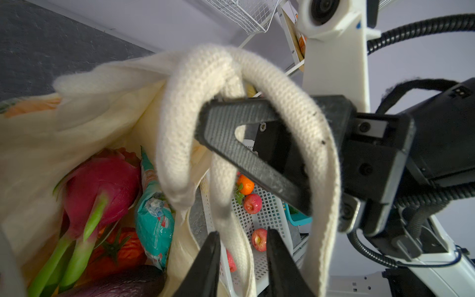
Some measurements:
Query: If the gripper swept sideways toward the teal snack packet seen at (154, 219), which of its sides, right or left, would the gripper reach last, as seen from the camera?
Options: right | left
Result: left
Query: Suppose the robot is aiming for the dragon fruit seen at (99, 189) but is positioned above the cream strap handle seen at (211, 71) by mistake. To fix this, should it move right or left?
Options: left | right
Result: left
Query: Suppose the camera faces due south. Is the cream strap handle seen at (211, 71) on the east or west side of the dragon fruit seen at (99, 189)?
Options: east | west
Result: west
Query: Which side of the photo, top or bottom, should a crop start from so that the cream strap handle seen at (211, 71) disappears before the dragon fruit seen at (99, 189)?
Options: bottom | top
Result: top
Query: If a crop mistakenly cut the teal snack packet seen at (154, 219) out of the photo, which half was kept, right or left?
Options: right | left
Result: right
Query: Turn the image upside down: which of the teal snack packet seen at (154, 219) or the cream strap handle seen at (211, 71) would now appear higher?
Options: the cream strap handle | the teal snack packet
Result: the teal snack packet
